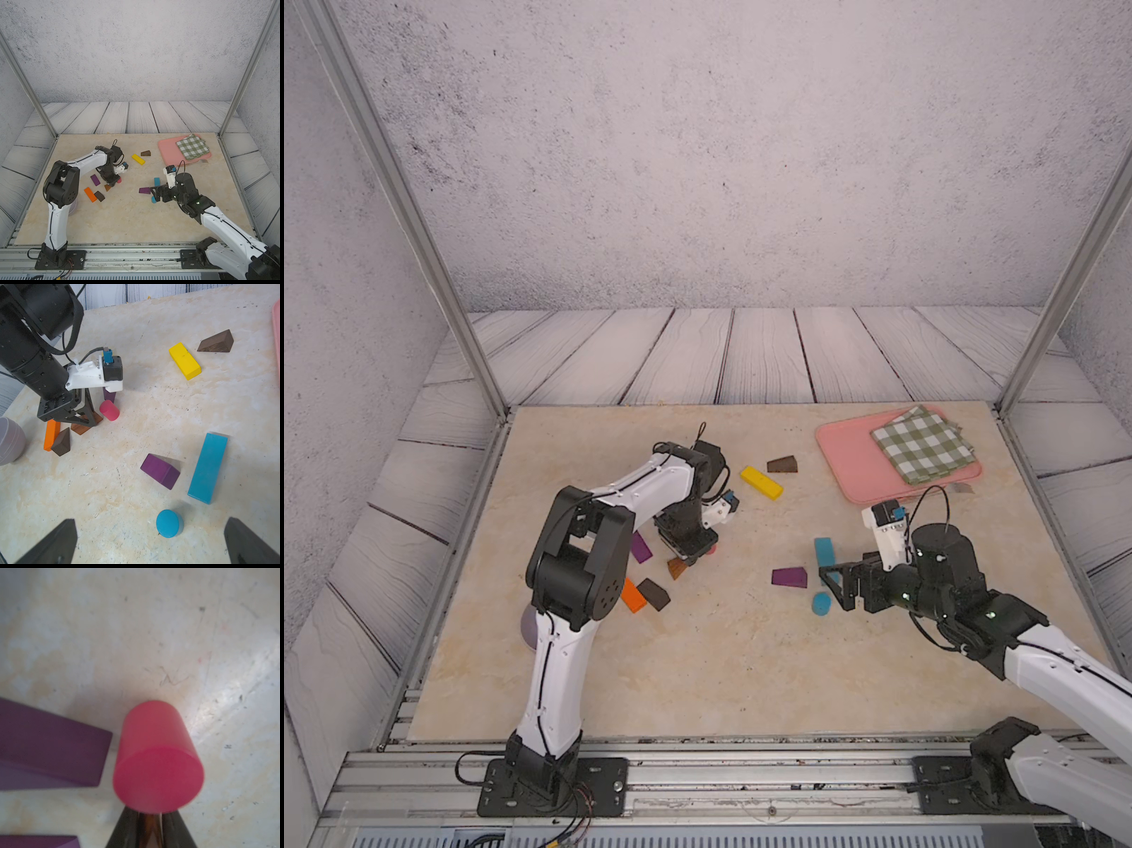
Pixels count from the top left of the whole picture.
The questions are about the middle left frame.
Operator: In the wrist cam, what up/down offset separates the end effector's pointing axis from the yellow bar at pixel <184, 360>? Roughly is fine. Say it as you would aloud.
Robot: up seven centimetres
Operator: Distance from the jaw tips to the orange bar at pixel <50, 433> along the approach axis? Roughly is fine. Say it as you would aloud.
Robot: twenty-six centimetres
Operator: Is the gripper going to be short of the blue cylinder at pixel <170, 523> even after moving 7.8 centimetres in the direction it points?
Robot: nope
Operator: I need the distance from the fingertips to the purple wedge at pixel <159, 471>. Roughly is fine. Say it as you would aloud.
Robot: fourteen centimetres
